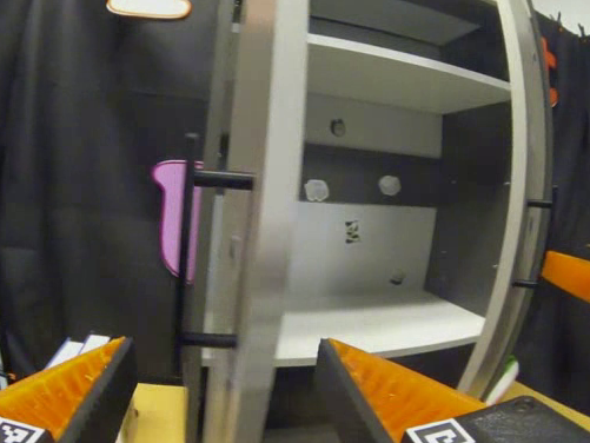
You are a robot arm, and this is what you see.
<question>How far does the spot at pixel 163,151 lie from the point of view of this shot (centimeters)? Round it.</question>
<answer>69cm.</answer>
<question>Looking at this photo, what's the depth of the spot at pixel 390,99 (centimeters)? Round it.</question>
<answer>63cm.</answer>
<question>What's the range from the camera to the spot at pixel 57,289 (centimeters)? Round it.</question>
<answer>67cm.</answer>
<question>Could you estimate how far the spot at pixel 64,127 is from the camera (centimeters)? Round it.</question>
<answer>62cm.</answer>
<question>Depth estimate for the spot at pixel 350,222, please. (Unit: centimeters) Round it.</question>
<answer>68cm.</answer>
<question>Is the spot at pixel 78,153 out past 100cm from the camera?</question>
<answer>Nope.</answer>
